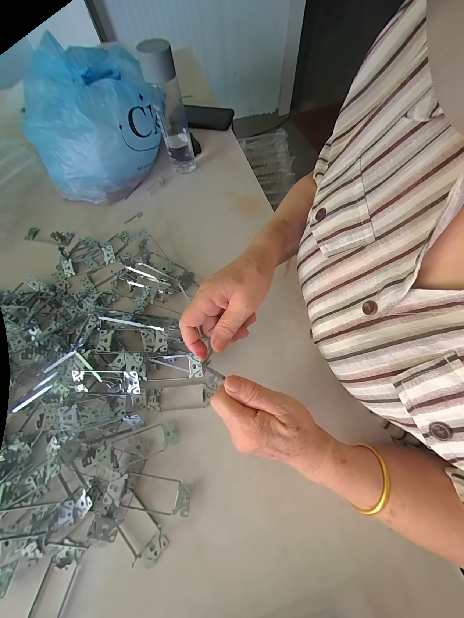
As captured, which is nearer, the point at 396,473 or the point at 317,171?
the point at 396,473

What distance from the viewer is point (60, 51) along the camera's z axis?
0.446 m

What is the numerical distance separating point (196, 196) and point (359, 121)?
35.0 centimetres

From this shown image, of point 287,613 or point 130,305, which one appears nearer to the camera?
point 287,613

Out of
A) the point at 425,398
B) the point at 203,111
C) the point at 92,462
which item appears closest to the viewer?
the point at 425,398

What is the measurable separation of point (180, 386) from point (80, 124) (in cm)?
49.7

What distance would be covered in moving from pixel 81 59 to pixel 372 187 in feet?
2.051

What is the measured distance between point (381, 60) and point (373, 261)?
18.5 centimetres

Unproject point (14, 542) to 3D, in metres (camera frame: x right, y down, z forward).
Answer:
(-0.272, 0.292, 0.280)

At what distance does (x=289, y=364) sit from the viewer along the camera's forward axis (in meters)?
0.357

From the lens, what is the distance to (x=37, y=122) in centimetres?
43.0

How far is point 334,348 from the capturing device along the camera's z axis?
0.232m

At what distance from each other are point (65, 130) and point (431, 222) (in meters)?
0.582

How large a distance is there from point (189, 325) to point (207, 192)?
15.04 inches

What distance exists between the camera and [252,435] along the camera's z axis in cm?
21.4

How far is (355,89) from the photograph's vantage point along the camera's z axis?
0.236 meters

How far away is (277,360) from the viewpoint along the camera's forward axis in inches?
14.14

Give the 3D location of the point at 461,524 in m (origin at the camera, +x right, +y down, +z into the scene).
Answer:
(0.217, 0.204, 0.212)

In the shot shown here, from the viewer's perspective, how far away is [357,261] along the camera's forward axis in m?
0.214

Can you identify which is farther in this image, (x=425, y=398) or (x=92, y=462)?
(x=92, y=462)

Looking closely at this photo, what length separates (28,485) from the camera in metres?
0.305

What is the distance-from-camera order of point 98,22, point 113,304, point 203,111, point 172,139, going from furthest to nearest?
point 98,22 → point 203,111 → point 172,139 → point 113,304

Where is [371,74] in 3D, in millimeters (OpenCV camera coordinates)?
(136, -229, 218)
